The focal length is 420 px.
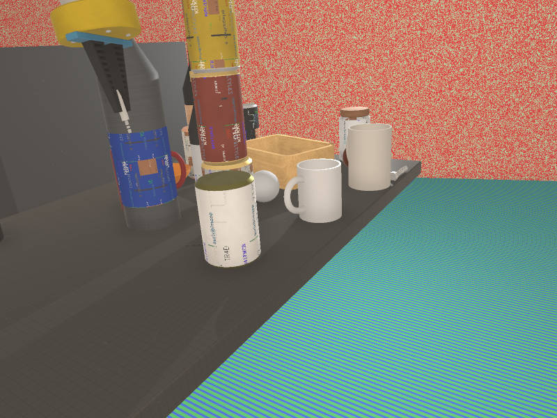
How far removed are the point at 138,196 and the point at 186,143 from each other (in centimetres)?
28.2

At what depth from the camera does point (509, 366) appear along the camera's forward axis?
4.123 ft

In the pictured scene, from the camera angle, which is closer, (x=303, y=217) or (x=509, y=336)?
(x=303, y=217)

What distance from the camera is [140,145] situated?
618mm

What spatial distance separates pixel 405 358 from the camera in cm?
131.9

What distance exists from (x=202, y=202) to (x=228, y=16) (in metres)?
0.234

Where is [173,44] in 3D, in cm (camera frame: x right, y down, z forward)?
(-29.3, -46.0, 117.4)

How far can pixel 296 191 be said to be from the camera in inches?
31.54

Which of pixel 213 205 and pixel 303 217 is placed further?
pixel 303 217

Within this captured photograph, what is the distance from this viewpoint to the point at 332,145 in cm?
85.0

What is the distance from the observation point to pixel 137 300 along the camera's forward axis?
0.475 m

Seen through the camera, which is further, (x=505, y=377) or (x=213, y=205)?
(x=505, y=377)

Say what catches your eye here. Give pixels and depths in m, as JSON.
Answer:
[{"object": "can", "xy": [219, 117], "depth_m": 0.555}, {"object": "mug", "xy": [369, 156], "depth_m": 0.752}]

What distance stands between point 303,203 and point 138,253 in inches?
9.98

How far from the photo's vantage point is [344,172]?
89.8 cm

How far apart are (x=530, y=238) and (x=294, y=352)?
53.98 inches

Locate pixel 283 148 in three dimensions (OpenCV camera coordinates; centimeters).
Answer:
(1.1, -14.4, 99.1)

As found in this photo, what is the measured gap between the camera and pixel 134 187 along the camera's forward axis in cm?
63.8
